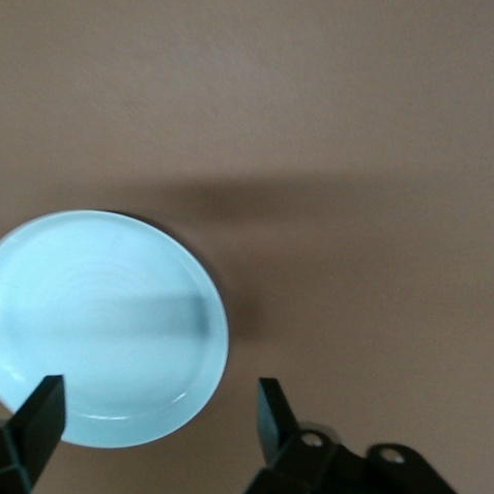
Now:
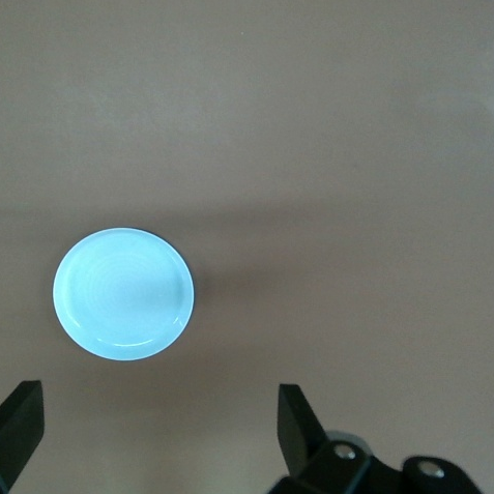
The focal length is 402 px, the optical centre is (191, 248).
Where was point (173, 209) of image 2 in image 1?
[195, 176]
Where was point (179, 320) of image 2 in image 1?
[200, 383]
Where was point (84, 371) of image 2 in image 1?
hidden
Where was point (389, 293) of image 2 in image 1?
out of view
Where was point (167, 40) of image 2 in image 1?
out of view
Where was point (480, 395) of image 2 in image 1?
out of view
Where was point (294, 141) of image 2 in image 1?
[461, 33]
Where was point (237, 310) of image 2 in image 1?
[309, 369]
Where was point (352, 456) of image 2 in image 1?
on the gripper
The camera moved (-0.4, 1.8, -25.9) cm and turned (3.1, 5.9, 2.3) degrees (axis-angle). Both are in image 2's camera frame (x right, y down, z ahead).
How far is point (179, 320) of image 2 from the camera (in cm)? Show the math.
In image 1: (200, 383)
Lens distortion: small
With the camera's turn undone = (200, 383) rotated by (-3.1, -5.9, -2.3) degrees = (164, 408)
Parallax in y = 408 - 320 = 88 px
Pixels from centre = 408 - 248 = 160 px
Depth = (focal length × move down - pixels from centre × move ahead) / parallax = (402 × 1.8 - 160 × (-25.9)) / 88 = (723.6 - (-4144)) / 88 = 4867.6 / 88 = 55.3 cm
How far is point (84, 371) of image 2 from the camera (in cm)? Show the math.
In image 1: hidden, so can't triangulate
Estimated depth ≈ 57.3 cm
